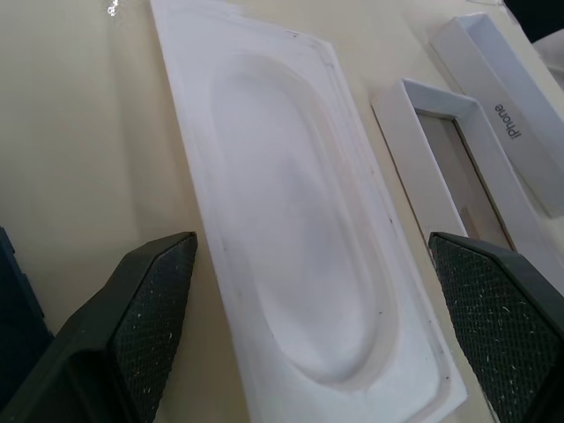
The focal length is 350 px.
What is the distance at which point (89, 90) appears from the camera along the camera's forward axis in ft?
0.347

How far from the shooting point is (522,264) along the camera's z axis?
0.232ft

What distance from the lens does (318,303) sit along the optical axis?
116 millimetres

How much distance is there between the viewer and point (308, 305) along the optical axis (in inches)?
4.44

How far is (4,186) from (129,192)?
1.13 inches

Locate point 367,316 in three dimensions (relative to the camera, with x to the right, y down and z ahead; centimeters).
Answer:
(3.1, 3.7, 12.5)

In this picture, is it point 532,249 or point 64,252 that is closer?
point 64,252

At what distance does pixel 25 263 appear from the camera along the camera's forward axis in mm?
80

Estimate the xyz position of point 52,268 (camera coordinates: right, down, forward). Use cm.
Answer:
(-5.6, 1.3, 8.3)

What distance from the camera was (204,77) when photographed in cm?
12.4

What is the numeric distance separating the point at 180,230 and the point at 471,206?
191 mm

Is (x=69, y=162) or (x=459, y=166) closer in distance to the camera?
(x=69, y=162)

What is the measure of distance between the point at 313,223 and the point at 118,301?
80 mm

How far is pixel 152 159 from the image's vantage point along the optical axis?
107 mm

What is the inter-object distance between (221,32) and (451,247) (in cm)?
11.8

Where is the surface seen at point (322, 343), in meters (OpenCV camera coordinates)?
(0.013, 0.041, 0.110)

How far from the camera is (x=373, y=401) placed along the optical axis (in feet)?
0.345

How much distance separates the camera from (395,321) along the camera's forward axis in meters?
0.126

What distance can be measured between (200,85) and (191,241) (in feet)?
0.195

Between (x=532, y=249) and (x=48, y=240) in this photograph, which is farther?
(x=532, y=249)

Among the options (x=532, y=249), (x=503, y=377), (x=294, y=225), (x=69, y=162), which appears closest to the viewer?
(x=503, y=377)

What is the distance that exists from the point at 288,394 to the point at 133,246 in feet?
0.186

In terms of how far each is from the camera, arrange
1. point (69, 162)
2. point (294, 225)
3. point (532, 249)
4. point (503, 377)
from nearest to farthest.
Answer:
point (503, 377)
point (69, 162)
point (294, 225)
point (532, 249)
